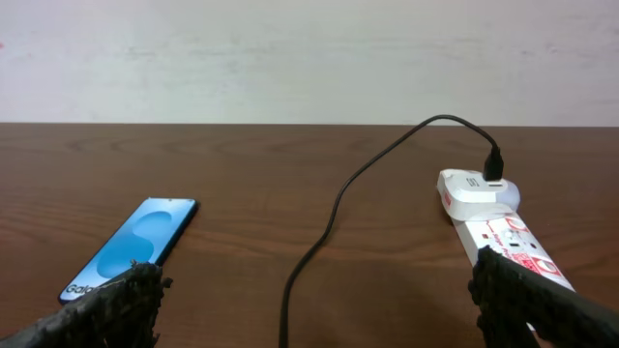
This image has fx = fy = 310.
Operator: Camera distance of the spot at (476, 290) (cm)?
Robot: 9.3
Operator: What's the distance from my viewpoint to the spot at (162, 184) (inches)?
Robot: 17.9
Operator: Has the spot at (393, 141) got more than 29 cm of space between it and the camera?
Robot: yes
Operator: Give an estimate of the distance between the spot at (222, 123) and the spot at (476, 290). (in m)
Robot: 0.608
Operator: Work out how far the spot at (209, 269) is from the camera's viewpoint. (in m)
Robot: 0.315
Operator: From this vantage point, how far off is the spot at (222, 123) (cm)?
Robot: 64.2
